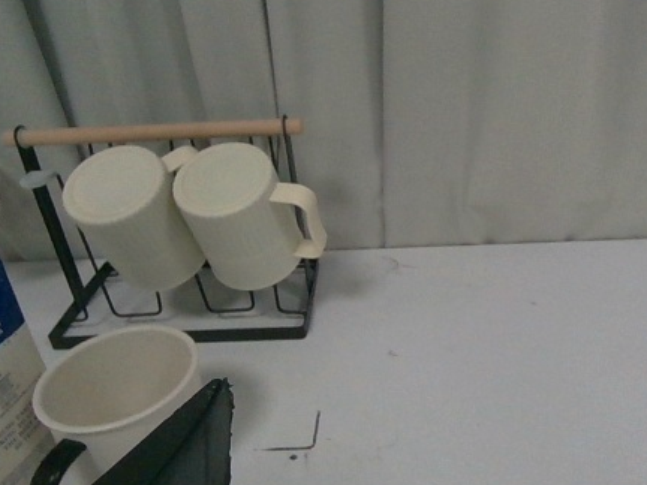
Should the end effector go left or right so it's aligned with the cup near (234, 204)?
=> Left
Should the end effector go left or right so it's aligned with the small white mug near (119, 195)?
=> Left
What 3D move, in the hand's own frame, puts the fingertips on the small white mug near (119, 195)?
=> 0.213 m left, then 0.111 m down, then 0.312 m forward
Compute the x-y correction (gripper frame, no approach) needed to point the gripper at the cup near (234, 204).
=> 0.129 m left, then 0.115 m down
